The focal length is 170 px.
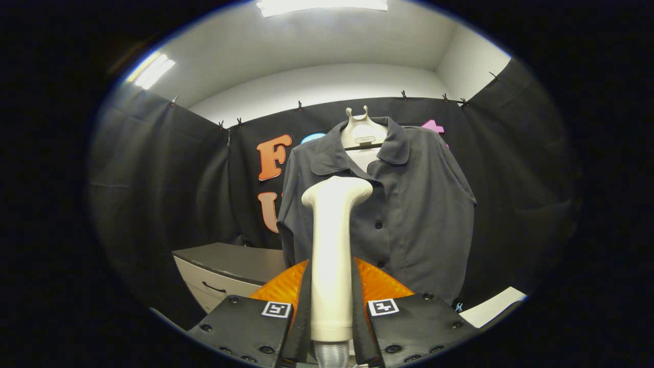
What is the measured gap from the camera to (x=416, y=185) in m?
0.322

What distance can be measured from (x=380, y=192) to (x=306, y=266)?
0.798 ft

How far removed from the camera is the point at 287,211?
31.9cm

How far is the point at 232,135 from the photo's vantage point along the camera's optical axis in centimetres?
119.2

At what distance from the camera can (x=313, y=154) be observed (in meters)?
0.392

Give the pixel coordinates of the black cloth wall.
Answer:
[158,178]

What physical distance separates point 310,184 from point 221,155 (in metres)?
1.132

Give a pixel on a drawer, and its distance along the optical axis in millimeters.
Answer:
(219, 281), 344 millimeters

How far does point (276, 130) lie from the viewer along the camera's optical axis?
1.142 meters

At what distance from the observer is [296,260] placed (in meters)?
0.297

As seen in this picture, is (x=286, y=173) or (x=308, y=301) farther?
(x=286, y=173)

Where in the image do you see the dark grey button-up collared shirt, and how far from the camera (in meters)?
(409, 220), 0.309 meters

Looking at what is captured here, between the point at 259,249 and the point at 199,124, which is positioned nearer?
the point at 259,249

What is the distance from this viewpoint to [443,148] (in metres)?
0.320

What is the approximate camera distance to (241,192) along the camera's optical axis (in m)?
1.141

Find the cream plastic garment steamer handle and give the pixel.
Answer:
[330, 255]

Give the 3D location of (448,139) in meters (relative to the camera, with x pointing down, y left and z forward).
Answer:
(-0.408, -0.825, 0.905)

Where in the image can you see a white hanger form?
(361, 135)

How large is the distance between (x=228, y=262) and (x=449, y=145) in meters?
1.396

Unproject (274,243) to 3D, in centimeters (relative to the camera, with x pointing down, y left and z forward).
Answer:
(42.7, 40.0, 108.9)

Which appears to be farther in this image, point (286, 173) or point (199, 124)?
point (199, 124)

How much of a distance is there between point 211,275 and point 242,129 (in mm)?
1297
